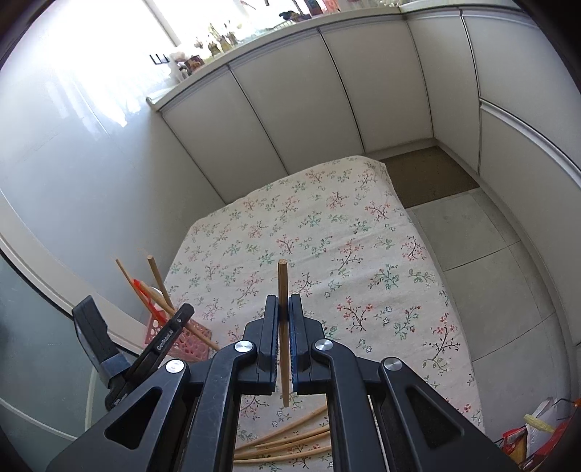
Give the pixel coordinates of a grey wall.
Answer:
[73, 163]

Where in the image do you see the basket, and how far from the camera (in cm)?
(189,340), 33.6 cm

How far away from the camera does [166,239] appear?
2.520 feet

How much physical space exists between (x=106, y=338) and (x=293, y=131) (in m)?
1.005

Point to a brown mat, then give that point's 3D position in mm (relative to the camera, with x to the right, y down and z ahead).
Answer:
(425,174), at (656, -328, 848)

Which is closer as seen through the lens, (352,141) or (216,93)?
(216,93)

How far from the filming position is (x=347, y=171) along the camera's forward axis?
533 millimetres

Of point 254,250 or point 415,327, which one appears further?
point 254,250

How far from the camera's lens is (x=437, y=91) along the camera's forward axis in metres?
0.614

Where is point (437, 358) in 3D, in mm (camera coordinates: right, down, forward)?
(199, 147, 212)

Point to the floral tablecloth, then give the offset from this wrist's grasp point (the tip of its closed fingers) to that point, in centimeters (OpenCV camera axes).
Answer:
(327, 232), offset (8.6, -6.2, 31.3)

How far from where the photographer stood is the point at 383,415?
0.049 meters

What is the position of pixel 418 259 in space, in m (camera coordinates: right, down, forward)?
(0.216, 0.022, 0.312)

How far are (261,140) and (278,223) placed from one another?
2.033 feet

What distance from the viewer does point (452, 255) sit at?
58.2cm

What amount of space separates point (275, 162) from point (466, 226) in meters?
0.895

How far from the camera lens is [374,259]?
35.4 cm

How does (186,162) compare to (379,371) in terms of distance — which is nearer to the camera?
(379,371)

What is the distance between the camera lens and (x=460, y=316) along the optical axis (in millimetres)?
461

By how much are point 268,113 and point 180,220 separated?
60.1cm

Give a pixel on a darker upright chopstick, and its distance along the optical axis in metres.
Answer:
[282,287], 0.123 metres

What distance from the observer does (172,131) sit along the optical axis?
0.898 m
